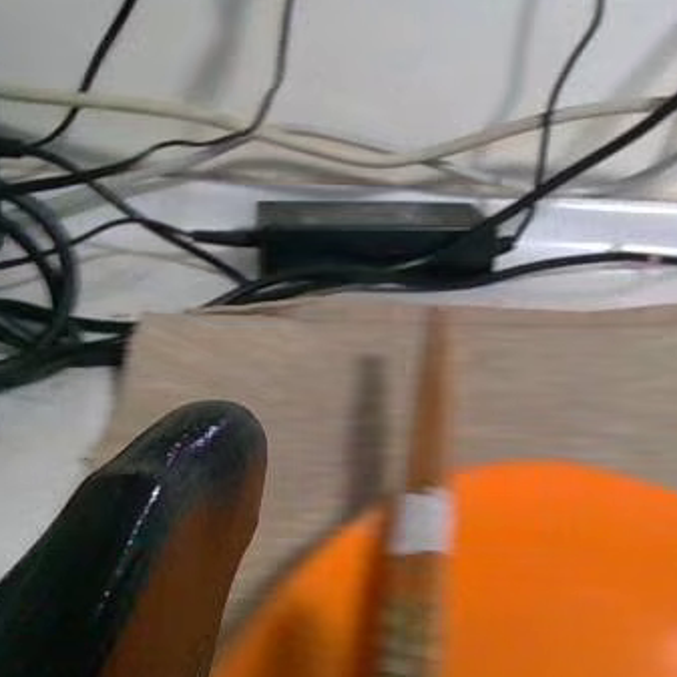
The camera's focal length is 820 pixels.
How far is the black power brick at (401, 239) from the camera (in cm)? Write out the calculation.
Physical span ≈ 14.1 cm
Edges: (250, 235), (499, 242)
Span in pixels = √((499 - 250)² + (242 - 235)²) = 249 px
Distance from the camera = focal length · physical span / span in pixels = 820 · 14.1 / 249 = 46.4 cm
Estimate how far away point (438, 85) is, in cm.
48.0
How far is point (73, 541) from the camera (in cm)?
6.8
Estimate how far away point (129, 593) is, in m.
0.064
